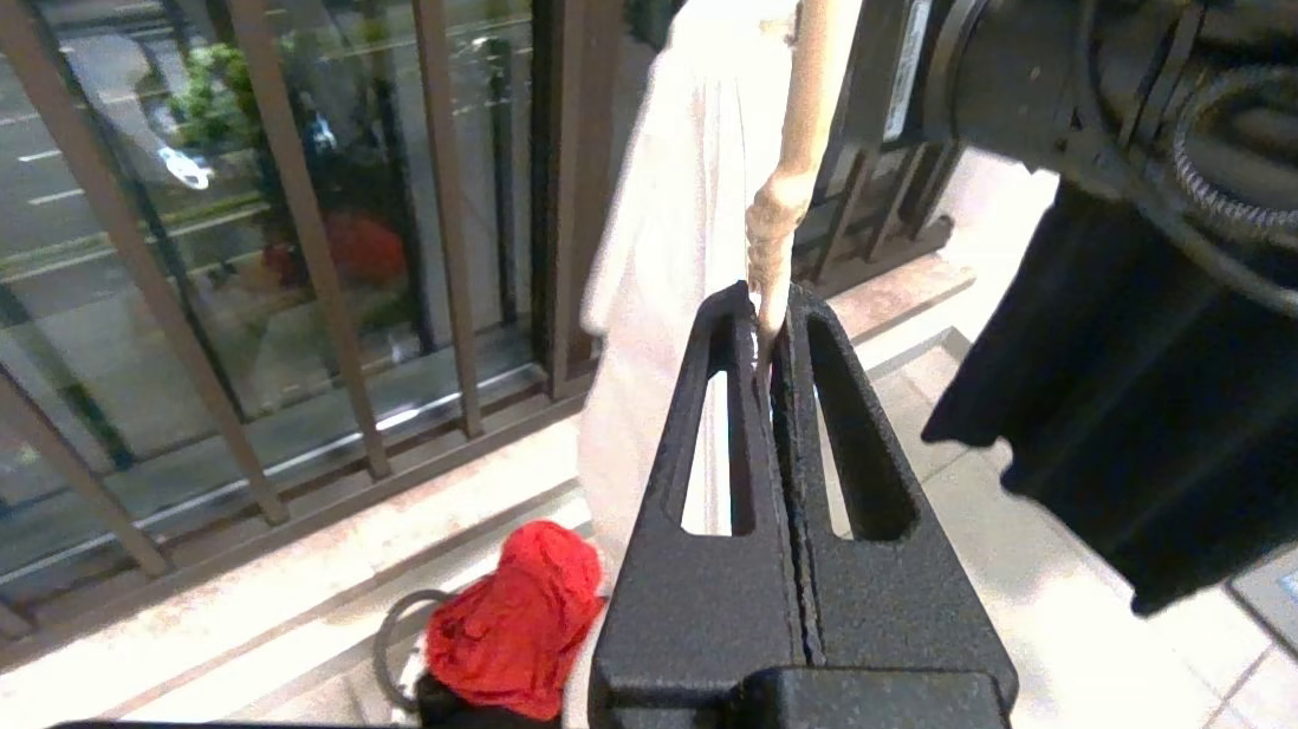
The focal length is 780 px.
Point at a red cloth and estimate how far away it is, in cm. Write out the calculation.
Pixel: (507, 633)
Edge pixels: (479, 704), (552, 523)
Size in the image = sqrt((552 - 479)^2 + (704 - 523)^2) = 195 px
True size: about 21.3 cm
Distance = focal length * true size / size in the image = 780 * 21.3 / 195 = 85.2 cm
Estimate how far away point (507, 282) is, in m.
0.980
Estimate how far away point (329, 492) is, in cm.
101.0
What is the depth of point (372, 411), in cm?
98.3
